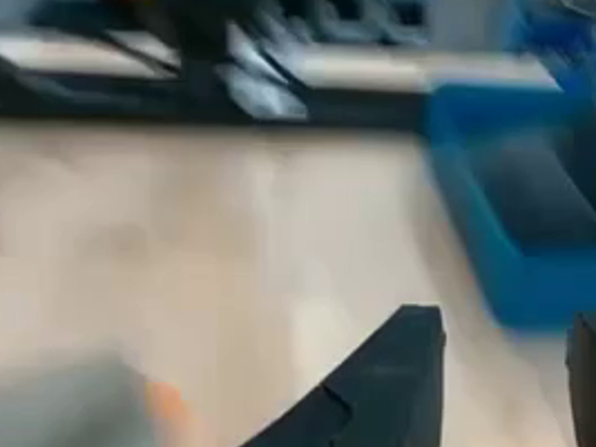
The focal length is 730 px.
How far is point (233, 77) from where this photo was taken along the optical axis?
65.7 cm

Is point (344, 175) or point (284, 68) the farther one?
point (284, 68)

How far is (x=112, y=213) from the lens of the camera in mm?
542

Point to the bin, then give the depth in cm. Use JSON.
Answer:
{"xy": [592, 217], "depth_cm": 47.8}

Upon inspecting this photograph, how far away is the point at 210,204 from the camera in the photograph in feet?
1.825

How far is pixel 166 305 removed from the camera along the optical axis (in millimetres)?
466

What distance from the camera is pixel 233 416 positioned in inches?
15.64

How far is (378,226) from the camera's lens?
1.791 feet

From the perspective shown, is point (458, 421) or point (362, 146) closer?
point (458, 421)

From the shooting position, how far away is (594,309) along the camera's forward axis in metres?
0.447

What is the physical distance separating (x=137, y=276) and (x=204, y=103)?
0.204 m

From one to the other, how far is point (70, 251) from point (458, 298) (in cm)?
25.6

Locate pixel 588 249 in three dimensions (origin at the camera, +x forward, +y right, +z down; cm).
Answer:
(46.1, 19.5, 1.8)

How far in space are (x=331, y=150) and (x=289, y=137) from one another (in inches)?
1.62

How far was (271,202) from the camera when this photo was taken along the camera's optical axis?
56.4cm

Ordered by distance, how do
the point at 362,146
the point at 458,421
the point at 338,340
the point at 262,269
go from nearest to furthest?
the point at 458,421 → the point at 338,340 → the point at 262,269 → the point at 362,146

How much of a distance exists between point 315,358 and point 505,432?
117 millimetres

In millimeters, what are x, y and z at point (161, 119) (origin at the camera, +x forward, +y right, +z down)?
(643, -112, -89)
